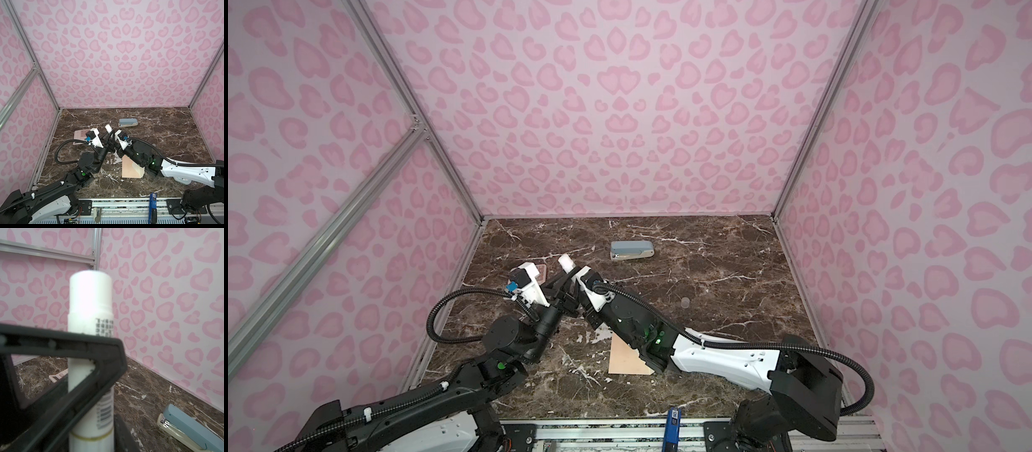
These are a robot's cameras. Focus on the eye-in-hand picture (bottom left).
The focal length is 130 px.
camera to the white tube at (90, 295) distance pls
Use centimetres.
5.8 cm.
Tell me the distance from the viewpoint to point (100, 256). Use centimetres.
66.5 cm.
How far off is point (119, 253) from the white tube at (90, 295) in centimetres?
65.4 cm.
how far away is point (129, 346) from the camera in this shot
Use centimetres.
69.0 cm.
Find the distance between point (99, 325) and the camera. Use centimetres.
5.9 cm.
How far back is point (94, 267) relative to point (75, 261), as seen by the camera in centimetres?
10.7 cm.
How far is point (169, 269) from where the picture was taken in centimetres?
50.7 cm.
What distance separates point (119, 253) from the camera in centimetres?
60.2 cm.
